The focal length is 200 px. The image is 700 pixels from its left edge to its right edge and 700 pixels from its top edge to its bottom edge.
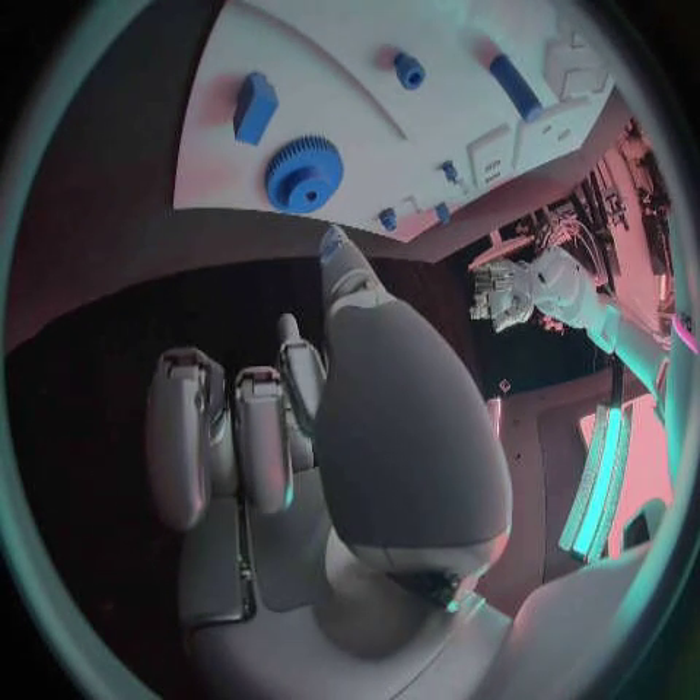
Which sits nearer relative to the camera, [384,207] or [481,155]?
[481,155]

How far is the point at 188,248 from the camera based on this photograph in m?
0.144

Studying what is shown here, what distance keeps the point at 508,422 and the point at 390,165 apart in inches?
110.16

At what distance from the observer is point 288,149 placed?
0.335 ft

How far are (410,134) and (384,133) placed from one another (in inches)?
0.98

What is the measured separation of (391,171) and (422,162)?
0.036m

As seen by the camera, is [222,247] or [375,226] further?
[375,226]

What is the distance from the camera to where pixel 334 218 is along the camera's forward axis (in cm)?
21.0

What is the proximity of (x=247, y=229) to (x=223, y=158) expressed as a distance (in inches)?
3.66

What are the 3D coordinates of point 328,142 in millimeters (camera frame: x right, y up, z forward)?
(-12, 119, 111)

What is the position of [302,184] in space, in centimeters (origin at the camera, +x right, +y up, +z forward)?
(-3.0, 9.1, 11.6)

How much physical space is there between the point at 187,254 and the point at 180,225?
4.0cm

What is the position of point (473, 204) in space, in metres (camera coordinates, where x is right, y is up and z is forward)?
(0.249, 0.227, 0.298)

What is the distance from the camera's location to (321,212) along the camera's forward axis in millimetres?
190

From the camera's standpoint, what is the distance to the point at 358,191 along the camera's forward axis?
7.10 inches

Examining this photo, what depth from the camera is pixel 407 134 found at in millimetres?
120

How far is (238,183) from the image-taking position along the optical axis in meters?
0.111

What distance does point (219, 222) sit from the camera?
0.471 ft

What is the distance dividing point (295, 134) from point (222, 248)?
0.427ft

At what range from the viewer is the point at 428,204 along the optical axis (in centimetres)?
25.3
